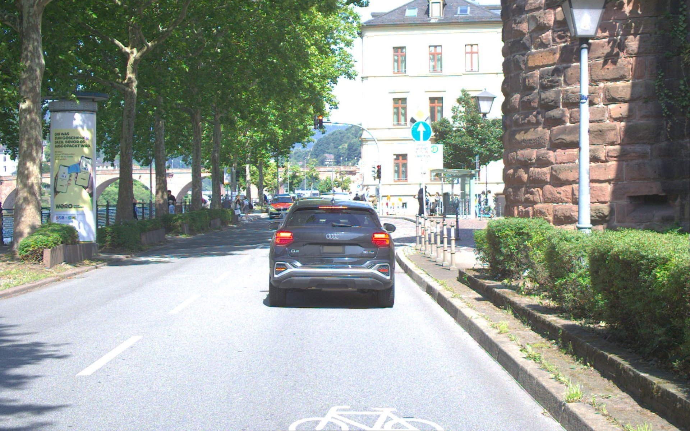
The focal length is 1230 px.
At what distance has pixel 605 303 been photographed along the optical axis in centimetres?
1126

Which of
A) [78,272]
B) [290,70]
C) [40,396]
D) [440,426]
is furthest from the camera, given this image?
[290,70]

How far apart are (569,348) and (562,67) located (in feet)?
55.3

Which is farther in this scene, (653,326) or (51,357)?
(51,357)

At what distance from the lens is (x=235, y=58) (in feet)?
198

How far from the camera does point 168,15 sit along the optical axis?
43.2m

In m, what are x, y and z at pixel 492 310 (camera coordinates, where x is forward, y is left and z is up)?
(15.24, -1.85, -1.22)

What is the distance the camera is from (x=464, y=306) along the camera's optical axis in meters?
16.2

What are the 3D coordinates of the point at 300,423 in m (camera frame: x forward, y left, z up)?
(8.48, 0.29, -1.45)

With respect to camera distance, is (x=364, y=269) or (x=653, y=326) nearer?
(x=653, y=326)

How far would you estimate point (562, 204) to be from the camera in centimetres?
2703

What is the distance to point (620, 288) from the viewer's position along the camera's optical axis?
990cm

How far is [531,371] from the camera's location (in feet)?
33.9

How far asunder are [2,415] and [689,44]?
19833 millimetres

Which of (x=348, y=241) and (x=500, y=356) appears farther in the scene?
(x=348, y=241)

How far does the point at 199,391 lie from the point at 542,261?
251 inches

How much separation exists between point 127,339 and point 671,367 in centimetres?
648

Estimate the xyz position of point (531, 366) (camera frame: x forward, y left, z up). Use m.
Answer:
(10.43, -1.60, -1.31)

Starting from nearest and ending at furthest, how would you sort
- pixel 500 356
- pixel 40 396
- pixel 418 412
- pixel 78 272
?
1. pixel 418 412
2. pixel 40 396
3. pixel 500 356
4. pixel 78 272

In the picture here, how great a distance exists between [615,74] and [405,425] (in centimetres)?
1896

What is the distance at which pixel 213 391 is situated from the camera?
9721 mm

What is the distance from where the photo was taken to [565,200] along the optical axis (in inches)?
1064

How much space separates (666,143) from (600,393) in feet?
58.0
